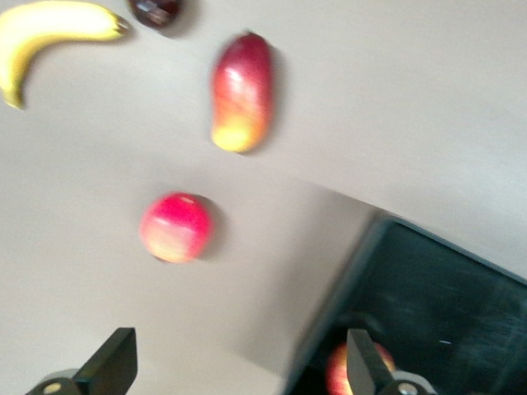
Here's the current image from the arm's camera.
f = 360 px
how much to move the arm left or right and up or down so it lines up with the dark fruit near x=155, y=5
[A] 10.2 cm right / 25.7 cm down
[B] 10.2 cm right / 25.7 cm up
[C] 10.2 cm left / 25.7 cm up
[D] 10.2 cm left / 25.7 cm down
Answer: C
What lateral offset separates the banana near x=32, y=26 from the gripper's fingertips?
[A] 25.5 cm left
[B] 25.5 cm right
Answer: A
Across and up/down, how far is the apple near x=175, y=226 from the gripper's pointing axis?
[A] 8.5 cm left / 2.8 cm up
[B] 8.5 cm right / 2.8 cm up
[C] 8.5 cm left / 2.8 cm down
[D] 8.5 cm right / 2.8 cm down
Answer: A
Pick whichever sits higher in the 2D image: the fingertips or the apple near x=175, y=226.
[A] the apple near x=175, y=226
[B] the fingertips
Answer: A
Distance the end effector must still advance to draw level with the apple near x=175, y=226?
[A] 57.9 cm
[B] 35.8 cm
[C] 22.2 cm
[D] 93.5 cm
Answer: C
